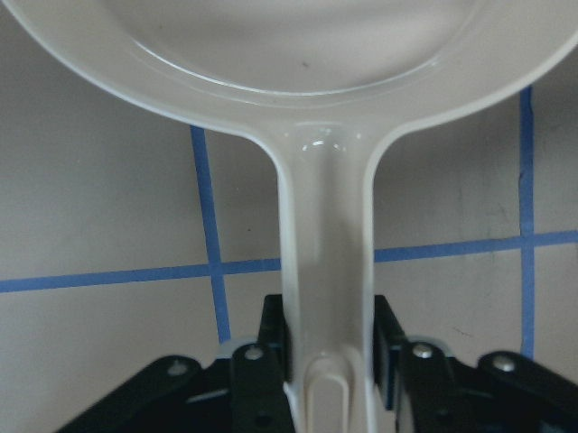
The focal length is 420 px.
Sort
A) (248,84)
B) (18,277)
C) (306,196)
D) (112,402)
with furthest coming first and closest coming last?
1. (18,277)
2. (248,84)
3. (306,196)
4. (112,402)

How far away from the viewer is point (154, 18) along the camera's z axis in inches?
6.95

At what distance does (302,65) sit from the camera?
0.185m

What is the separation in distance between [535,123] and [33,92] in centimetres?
36.2

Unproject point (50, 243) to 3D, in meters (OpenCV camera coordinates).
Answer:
(-0.189, 0.021, 0.323)

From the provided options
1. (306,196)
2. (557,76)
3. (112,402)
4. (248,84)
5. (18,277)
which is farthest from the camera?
(18,277)

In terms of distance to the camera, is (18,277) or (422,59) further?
(18,277)

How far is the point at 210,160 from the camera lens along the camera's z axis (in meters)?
0.311

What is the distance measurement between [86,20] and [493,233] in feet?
0.955

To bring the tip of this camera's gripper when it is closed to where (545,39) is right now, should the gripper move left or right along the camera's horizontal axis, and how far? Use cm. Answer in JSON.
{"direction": "right", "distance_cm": 7.3}

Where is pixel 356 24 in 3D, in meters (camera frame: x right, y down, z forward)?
(0.026, -0.083, 0.184)

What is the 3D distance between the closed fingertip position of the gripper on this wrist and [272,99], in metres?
0.094

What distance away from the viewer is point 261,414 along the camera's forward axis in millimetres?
79

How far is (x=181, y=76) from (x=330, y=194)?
0.285ft

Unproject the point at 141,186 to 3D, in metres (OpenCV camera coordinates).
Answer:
(-0.115, -0.022, 0.315)

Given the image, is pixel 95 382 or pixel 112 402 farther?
pixel 95 382

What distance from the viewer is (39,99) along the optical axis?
0.998 feet

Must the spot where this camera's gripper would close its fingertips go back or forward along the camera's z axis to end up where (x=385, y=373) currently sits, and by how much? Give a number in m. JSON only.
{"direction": "back", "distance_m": 0.031}

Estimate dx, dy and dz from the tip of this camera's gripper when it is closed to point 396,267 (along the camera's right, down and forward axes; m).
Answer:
(0.065, 0.001, 0.164)

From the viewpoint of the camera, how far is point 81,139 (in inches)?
12.16

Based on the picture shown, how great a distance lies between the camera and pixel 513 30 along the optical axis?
0.528 feet

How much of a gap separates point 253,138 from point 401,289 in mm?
225

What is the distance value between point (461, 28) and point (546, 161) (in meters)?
0.172

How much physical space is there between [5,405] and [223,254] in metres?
0.226

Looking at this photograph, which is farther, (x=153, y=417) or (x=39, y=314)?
(x=39, y=314)

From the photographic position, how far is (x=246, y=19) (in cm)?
18.1

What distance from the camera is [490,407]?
0.100 metres
